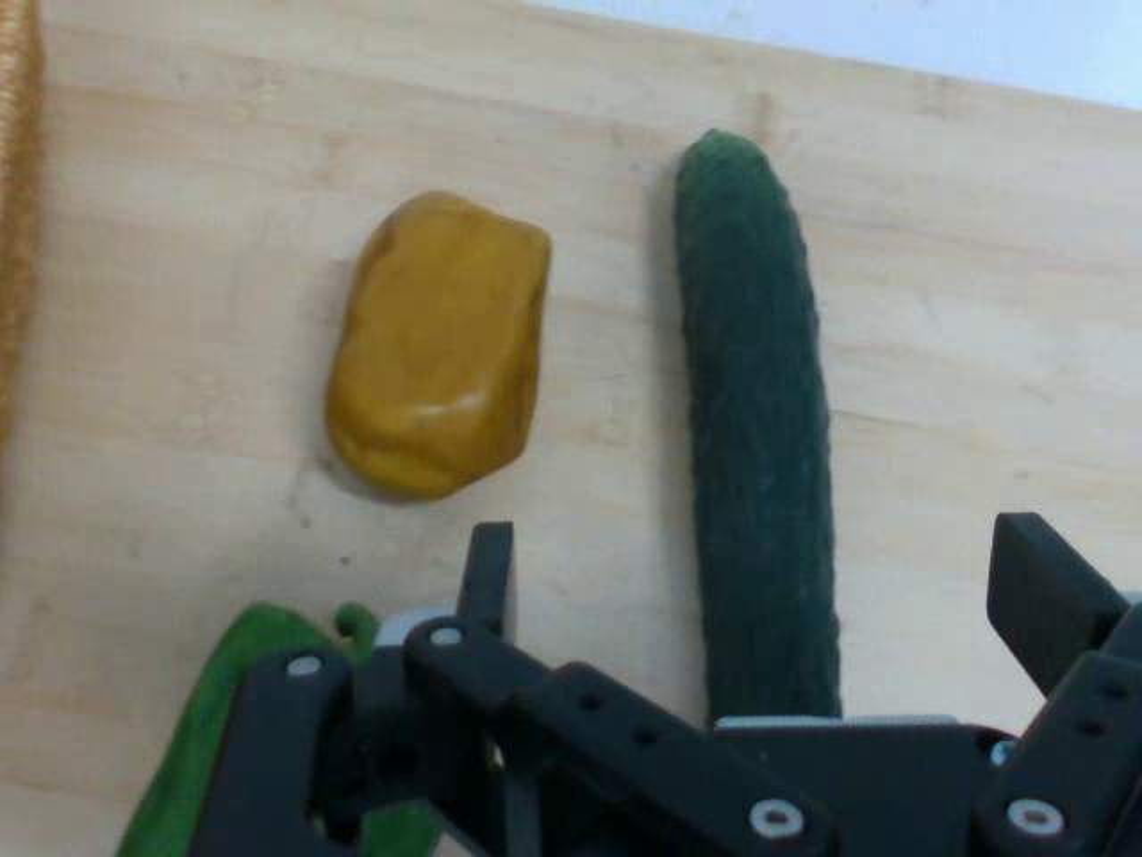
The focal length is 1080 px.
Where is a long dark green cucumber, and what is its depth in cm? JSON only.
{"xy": [759, 411], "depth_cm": 29.7}
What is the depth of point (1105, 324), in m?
0.36
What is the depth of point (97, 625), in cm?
29.7
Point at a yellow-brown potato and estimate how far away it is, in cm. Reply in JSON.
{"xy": [438, 349], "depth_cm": 28.4}
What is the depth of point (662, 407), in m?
0.34
